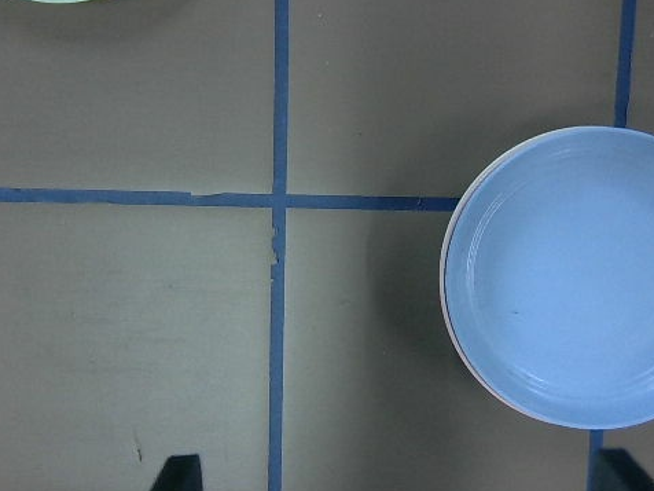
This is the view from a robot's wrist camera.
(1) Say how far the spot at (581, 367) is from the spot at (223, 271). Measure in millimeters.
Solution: 272 millimetres
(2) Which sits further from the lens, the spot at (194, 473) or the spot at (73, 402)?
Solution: the spot at (73, 402)
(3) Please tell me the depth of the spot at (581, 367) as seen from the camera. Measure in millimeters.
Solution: 463 millimetres
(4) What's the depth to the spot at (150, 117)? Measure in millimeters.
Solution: 459 millimetres
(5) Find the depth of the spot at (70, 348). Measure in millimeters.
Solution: 484 millimetres
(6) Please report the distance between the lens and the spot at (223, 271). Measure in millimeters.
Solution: 471 millimetres
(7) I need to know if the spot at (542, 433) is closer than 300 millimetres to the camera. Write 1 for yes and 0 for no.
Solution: 0
